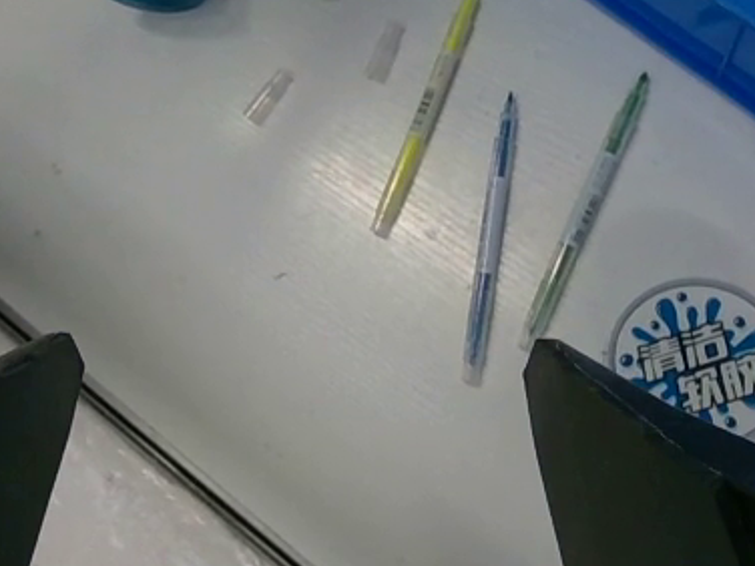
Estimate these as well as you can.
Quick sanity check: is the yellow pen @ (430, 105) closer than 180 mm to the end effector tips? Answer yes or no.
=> No.
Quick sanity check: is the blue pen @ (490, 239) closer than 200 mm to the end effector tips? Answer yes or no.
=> No.
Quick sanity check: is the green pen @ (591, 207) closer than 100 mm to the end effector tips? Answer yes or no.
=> No.
